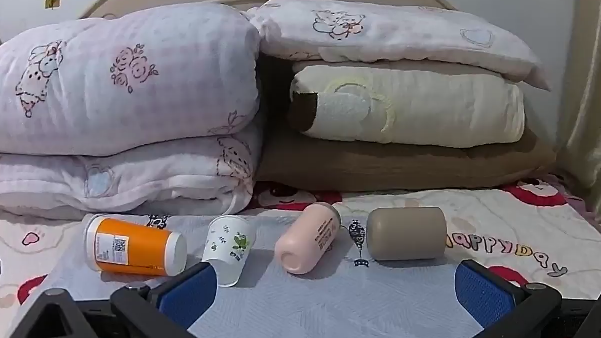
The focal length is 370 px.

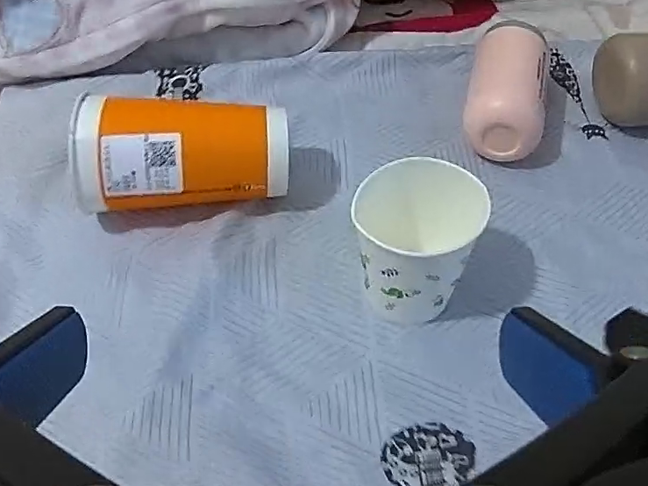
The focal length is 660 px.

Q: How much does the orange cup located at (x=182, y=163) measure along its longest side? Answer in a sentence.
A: The object referred to as the orange cup located at (x=182, y=163) is roughly 13.3 cm long.
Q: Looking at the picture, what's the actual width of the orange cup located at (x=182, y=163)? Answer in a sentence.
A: The width of the orange cup located at (x=182, y=163) is 6.8 cm.
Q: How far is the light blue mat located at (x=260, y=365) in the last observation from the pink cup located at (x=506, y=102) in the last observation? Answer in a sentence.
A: The distance separating the light blue mat located at (x=260, y=365) in the last observation and the pink cup located at (x=506, y=102) in the last observation is roughly 23.9 cm.
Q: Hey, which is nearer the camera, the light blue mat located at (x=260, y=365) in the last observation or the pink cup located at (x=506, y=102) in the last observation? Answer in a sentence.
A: In the depth comparison of the light blue mat located at (x=260, y=365) in the last observation and the pink cup located at (x=506, y=102) in the last observation, the closer one is the light blue mat.
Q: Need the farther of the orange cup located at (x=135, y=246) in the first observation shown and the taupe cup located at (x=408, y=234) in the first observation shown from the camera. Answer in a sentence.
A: Of the two, the orange cup located at (x=135, y=246) in the first observation shown and the taupe cup located at (x=408, y=234) in the first observation shown, the farther is the taupe cup.
